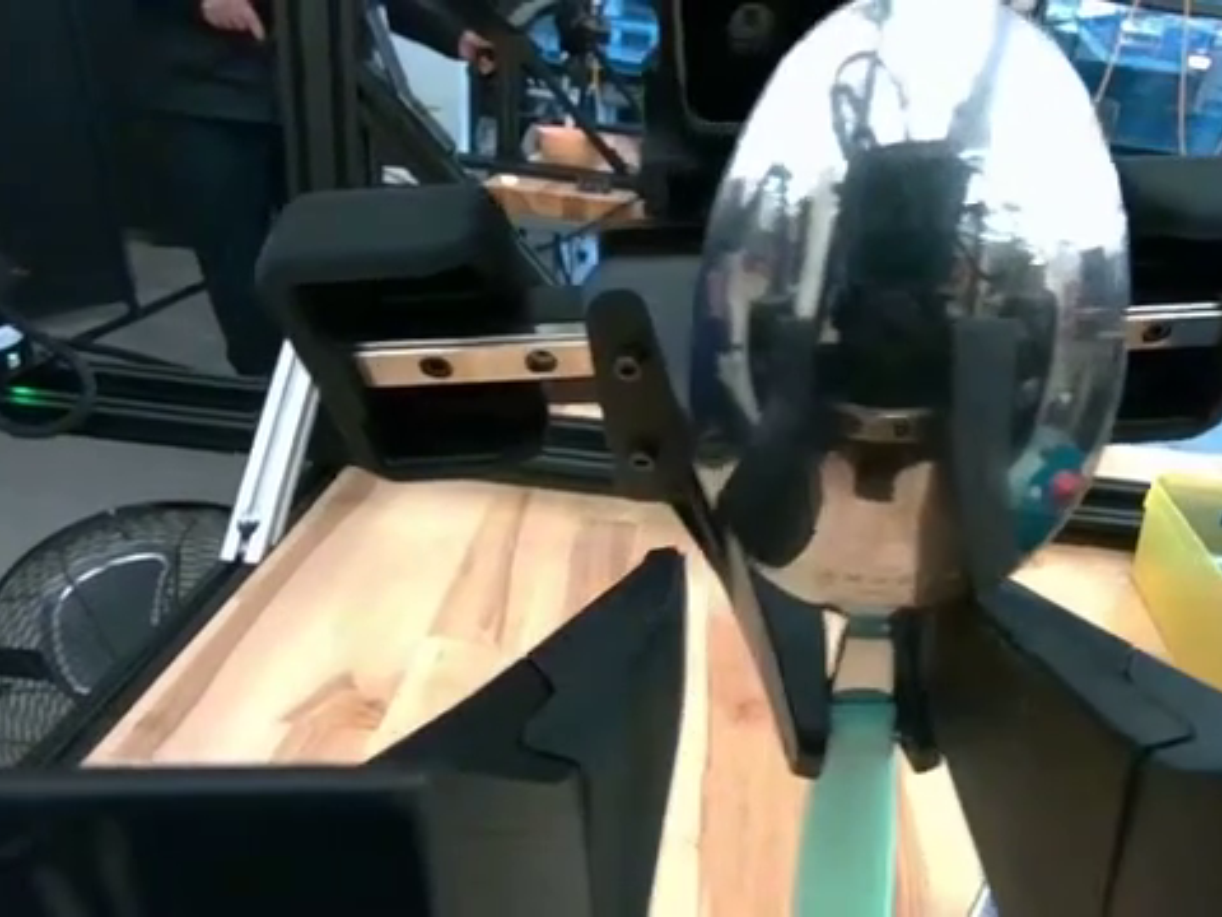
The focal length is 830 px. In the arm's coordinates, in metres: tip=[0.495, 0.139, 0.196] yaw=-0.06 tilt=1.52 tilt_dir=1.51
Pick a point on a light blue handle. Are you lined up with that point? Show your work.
Light blue handle: at (849, 831)
Where the gripper would land if it went straight down: (807, 668)
Gap right in the picture: about 0.006 m
Gap up in the picture: about -0.014 m
Picture right, in the arm's axes = (cos(yaw), sin(yaw)) = (cos(-0.06), sin(-0.06)) = (0.998, -0.060)
Picture up, in the arm's axes = (-sin(yaw), cos(yaw)) = (0.060, 0.998)
Move = gap right * picture right + gap up * picture up = 0.006 * (0.998, -0.060) + (-0.014) * (0.060, 0.998) = (0.005, -0.014) m
New position = tip + move = (0.495, 0.139) + (0.005, -0.014) = (0.500, 0.125) m
Distance to move = sqrt(0.005^2 + (-0.014)^2) = 0.015 m
Lined up (within 0.02 m)? 0.015 < 0.02, so yes
